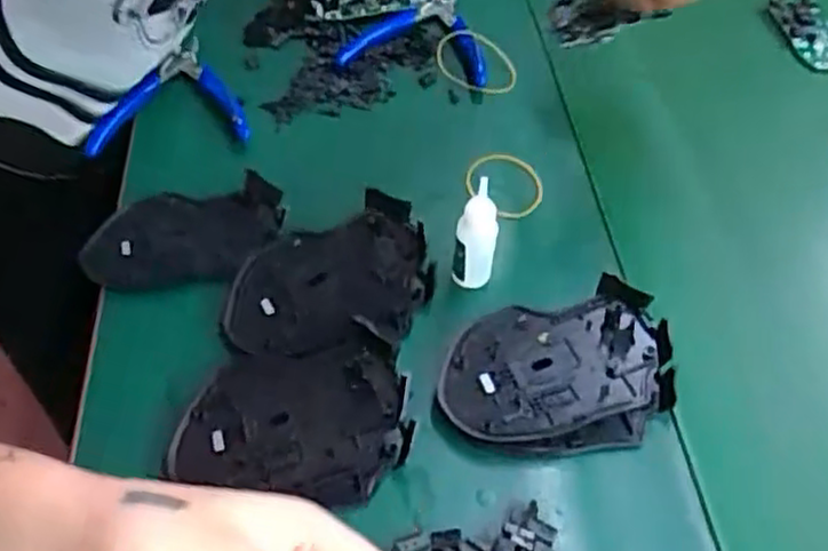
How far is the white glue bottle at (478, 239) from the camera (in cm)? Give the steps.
Endpoints: (487, 176), (466, 289)
Physical size ~ 6.2 cm
Size in pixels = sqrt((487 - 466)**2 + (289 - 176)**2) = 115 px
Focal length ~ 800 px
Depth = focal length * physical size / size in pixels = 800 * 6.2 / 115 = 43.1 cm
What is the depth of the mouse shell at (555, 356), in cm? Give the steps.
Endpoints: (440, 371), (674, 371)
Physical size ~ 11.8 cm
Size in pixels = 674 - 440 = 234 px
Depth = focal length * physical size / size in pixels = 800 * 11.8 / 234 = 40.3 cm
